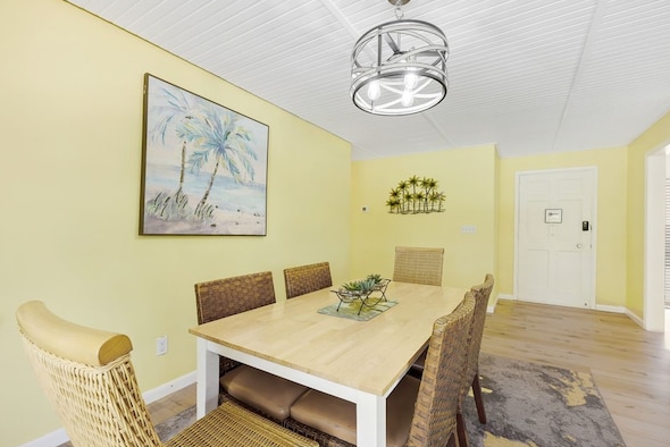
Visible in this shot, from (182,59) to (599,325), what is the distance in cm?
513

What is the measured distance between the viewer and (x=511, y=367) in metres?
2.43

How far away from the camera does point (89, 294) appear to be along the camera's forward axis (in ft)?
5.77

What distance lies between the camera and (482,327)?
1.56m

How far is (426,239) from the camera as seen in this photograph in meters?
4.41

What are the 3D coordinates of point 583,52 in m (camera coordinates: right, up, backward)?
(1.66, 1.14, -1.94)

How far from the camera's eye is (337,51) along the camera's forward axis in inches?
80.6

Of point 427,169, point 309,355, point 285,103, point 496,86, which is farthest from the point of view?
point 427,169

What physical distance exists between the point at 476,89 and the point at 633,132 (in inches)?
103

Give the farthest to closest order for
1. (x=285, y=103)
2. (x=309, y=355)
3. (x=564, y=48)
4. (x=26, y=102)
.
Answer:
(x=285, y=103)
(x=564, y=48)
(x=26, y=102)
(x=309, y=355)

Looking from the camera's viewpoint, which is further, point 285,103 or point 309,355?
point 285,103

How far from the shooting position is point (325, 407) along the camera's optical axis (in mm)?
1135

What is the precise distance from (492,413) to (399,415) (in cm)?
117

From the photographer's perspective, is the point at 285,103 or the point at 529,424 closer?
the point at 529,424

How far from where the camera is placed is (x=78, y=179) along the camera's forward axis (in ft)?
5.69

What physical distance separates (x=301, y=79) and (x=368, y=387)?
232cm

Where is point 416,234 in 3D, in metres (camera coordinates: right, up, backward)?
(1.25, -0.17, -4.49)

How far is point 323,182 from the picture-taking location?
11.9 feet

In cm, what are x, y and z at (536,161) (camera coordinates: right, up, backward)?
(318, 97, -457)

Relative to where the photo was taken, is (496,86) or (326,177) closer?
(496,86)

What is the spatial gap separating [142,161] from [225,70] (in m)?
0.96

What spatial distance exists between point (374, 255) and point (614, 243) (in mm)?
3441

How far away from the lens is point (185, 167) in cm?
218
